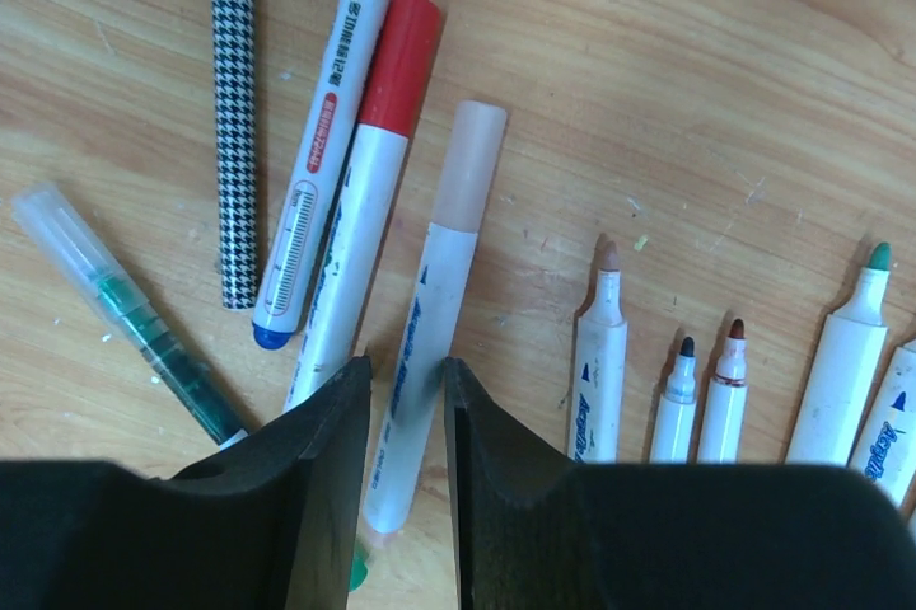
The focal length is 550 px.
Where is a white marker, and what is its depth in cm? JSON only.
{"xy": [480, 117], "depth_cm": 13.2}
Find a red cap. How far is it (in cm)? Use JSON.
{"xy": [405, 51], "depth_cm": 12.8}
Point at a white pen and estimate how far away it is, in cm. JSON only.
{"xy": [601, 324], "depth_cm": 14.1}
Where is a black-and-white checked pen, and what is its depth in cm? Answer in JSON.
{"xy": [229, 76], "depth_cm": 13.1}
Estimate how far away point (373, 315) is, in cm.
15.0
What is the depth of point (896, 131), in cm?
13.2
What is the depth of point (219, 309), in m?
0.152
